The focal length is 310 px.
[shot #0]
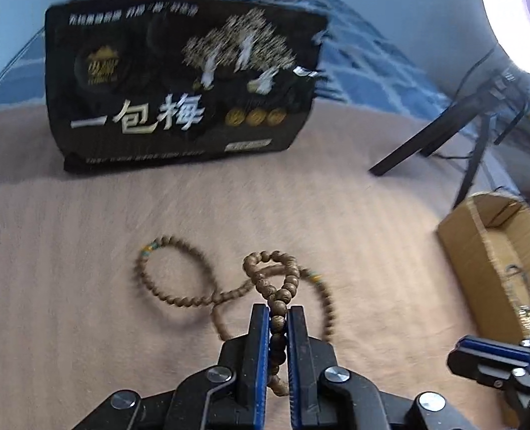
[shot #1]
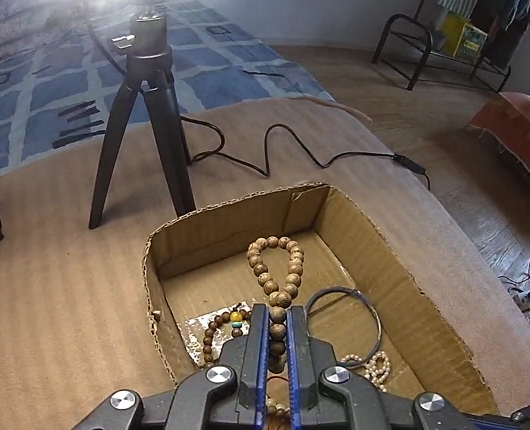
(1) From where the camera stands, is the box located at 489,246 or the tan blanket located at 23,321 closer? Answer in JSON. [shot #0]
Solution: {"result": "tan blanket"}
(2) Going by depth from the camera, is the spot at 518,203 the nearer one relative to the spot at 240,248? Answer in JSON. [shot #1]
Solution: {"result": false}
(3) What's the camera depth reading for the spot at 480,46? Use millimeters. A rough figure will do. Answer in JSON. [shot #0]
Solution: {"result_mm": 1431}
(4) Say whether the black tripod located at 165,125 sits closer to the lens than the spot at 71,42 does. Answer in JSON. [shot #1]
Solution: {"result": true}
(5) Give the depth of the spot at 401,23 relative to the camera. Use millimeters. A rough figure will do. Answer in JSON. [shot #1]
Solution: {"result_mm": 1540}
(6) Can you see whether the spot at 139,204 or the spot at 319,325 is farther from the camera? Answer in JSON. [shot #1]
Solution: {"result": "spot at 139,204"}
